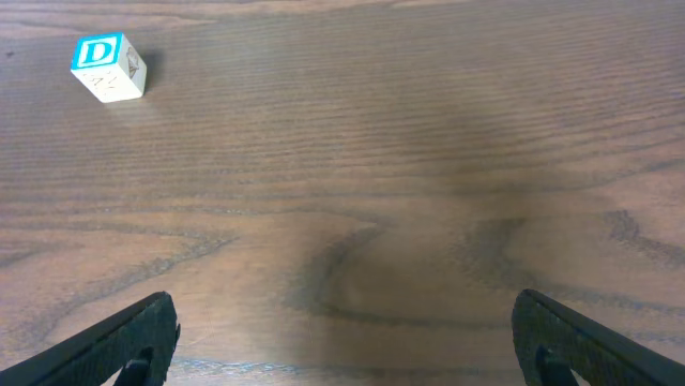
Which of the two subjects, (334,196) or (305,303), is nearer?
(305,303)

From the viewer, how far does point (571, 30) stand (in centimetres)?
24.8

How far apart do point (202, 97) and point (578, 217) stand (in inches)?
9.57

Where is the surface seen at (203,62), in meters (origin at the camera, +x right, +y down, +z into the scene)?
(-0.099, -0.094, 0.252)

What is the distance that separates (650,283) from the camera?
0.171 metres

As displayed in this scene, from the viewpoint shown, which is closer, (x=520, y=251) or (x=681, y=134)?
(x=520, y=251)

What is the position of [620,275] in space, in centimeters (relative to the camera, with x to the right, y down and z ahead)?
(14.2, 4.2, 17.3)

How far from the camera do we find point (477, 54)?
0.242 meters

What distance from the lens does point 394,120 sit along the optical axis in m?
0.221

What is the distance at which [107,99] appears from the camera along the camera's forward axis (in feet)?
0.782

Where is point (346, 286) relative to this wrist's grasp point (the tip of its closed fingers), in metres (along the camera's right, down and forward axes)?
(0.004, 0.014, 0.084)

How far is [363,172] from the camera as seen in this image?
206 millimetres

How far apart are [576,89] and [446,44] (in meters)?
0.090

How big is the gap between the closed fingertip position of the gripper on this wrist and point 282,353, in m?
0.088

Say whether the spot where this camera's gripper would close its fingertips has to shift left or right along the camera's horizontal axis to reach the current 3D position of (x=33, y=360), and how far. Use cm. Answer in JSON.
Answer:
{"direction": "left", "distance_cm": 5.4}

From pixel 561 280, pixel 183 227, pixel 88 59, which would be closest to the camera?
pixel 561 280

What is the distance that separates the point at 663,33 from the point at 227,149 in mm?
309

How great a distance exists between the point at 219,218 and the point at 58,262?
92 mm

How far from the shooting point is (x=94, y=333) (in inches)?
2.78

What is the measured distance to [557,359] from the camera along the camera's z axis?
75mm

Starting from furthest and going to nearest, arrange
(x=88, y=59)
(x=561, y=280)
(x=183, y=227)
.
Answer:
(x=88, y=59) > (x=183, y=227) > (x=561, y=280)

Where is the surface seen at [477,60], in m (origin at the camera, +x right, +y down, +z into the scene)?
(0.096, -0.091, 0.239)

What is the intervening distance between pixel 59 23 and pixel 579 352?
0.388 m

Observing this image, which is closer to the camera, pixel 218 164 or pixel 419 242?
pixel 419 242

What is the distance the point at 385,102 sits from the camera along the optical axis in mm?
228

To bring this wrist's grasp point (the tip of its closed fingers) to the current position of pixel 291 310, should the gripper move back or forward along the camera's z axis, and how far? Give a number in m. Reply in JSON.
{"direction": "forward", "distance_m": 0.080}
